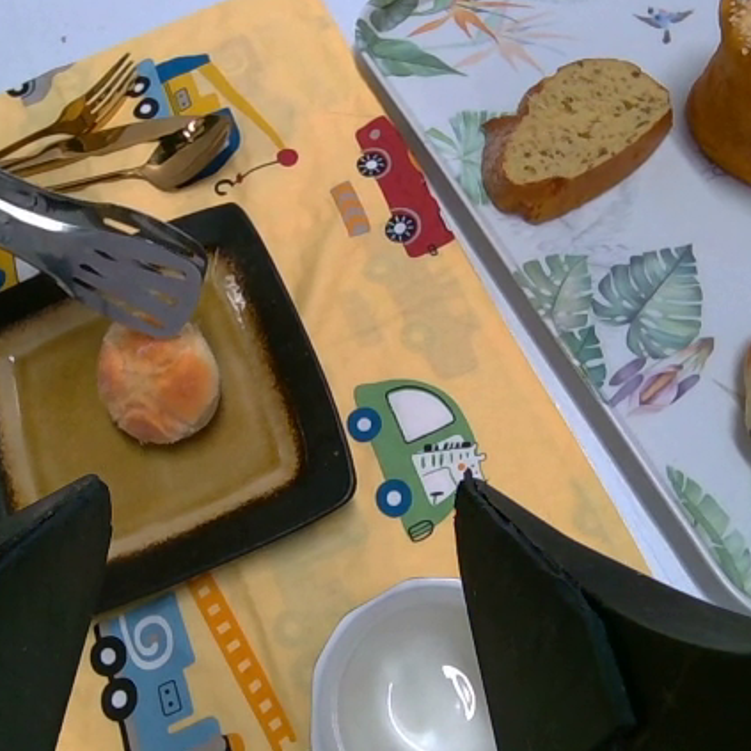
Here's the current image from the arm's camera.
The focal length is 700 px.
Which direction would be a mistaken instruction for sliding from the mug over to the roll in this image, right or left?
=> Right.
With y measured upward from the image's bottom edge, which of the mug or the roll comes first when sorting by y descending?
=> The roll.
Suppose a sheet of paper hides the photo's left half. Would most of the roll be hidden?
=> Yes.
